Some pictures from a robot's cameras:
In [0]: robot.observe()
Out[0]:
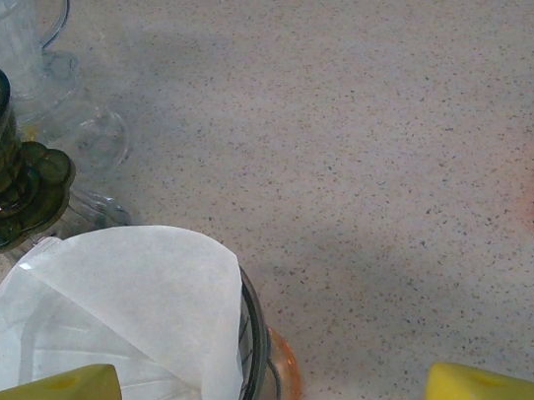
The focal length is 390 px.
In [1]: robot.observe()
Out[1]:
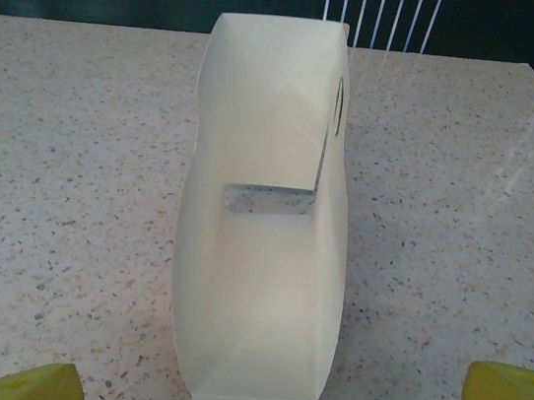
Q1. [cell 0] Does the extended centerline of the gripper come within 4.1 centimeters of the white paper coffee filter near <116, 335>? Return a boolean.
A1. false

